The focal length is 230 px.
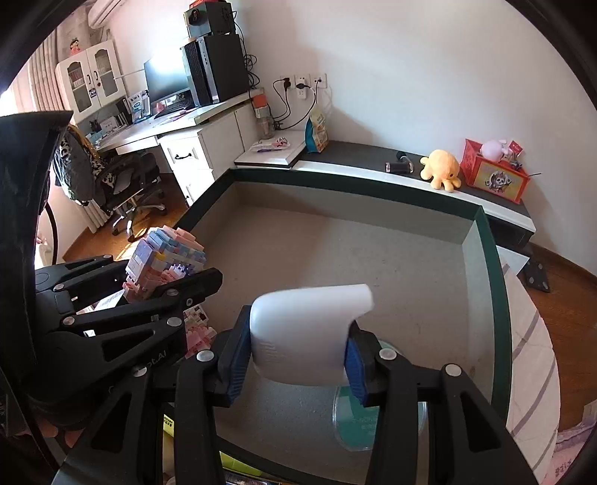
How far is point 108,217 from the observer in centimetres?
171.7

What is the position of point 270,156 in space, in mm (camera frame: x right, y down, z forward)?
(-110, -452, 984)

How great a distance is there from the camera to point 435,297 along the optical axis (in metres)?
0.173

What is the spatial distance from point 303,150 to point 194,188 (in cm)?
58.6

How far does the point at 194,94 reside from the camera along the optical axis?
844mm

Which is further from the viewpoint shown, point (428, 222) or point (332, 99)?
point (332, 99)

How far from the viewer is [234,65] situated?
0.824 m

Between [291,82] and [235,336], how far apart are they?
1.284 meters

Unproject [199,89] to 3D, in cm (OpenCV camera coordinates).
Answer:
(-45.0, -79.0, 81.3)

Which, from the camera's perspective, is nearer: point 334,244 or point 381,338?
point 381,338

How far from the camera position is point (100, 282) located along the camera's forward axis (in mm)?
110

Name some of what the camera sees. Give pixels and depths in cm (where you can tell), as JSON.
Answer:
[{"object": "desk", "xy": [179, 123], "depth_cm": 78.4}, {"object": "red box", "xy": [493, 175]}, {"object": "round teal lid", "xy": [368, 422], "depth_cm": 8.9}, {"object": "bottle", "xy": [310, 332], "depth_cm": 8.6}]

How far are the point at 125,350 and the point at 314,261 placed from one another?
172 millimetres

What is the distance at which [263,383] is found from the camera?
0.147 metres

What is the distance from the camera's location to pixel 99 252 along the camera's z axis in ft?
4.730

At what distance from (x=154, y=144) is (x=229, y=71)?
0.520 metres

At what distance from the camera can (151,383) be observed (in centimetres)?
6.1

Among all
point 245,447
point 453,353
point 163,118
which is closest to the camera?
point 245,447
